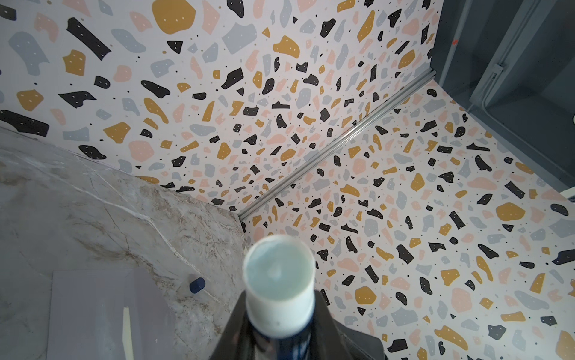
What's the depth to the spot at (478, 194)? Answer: 25.4 in.
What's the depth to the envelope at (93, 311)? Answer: 11.8 in.
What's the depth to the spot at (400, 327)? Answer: 24.4 in.
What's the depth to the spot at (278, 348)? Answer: 2.7 in.
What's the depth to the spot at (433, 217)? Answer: 26.4 in.
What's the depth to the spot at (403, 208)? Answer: 27.9 in.
